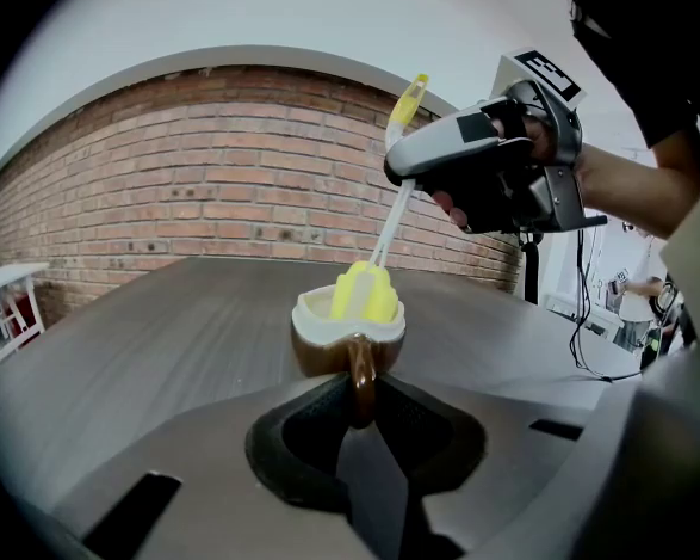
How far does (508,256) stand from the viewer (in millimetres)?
917

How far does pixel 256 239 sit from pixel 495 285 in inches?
51.82

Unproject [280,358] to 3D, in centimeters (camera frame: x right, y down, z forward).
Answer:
(-6.9, 7.8, 16.5)

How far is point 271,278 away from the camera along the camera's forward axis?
0.405 m

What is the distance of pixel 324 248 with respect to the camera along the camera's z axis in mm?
632

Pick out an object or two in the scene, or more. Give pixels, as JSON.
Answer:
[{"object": "brown cup", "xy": [347, 342]}]

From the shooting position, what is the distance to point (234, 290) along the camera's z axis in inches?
12.07

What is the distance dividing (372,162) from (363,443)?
73.0 cm

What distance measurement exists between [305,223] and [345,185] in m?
0.191

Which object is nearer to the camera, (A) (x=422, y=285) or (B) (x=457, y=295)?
(B) (x=457, y=295)

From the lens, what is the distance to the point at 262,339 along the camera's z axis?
18.9 cm

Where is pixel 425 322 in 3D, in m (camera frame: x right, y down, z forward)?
(0.124, 0.072, 0.278)

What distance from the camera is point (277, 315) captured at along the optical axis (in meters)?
0.246

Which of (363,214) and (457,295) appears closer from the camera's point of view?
(457,295)

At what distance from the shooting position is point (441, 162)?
0.095m

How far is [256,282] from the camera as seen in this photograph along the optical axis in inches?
14.52

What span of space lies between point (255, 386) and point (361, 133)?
751mm

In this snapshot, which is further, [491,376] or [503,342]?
[503,342]
